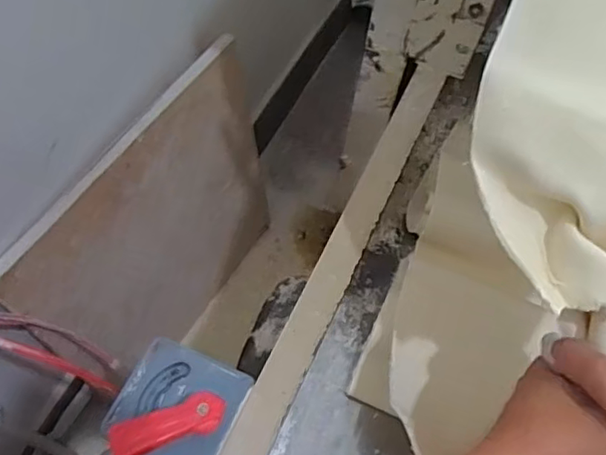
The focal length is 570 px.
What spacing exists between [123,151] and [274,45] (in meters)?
0.698

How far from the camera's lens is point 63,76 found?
2.005 feet

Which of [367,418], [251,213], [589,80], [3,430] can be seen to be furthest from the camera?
[251,213]

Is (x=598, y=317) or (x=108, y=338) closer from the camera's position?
(x=598, y=317)

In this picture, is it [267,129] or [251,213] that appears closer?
[251,213]

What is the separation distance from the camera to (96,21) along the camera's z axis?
63.1 cm

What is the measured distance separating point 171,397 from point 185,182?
473mm

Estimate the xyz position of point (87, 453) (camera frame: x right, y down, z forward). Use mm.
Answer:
(-374, 391, 985)

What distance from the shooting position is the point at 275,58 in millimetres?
1343

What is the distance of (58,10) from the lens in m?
0.569

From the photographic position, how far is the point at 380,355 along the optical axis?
1.692 ft

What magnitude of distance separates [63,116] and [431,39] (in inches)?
16.35

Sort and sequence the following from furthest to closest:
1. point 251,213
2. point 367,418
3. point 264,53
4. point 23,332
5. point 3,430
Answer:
point 264,53, point 251,213, point 3,430, point 23,332, point 367,418

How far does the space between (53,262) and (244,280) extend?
0.519m

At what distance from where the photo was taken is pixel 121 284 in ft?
2.724

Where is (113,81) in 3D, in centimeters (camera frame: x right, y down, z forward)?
(-23.3, -18.0, 69.8)

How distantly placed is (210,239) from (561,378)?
0.747 meters

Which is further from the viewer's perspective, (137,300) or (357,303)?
(137,300)

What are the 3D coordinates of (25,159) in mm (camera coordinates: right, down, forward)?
(-295, -72, 601)

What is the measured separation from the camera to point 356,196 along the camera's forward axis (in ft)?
1.821

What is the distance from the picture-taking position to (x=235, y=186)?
3.322 feet

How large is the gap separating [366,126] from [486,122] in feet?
1.320

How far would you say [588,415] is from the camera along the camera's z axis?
32.1cm
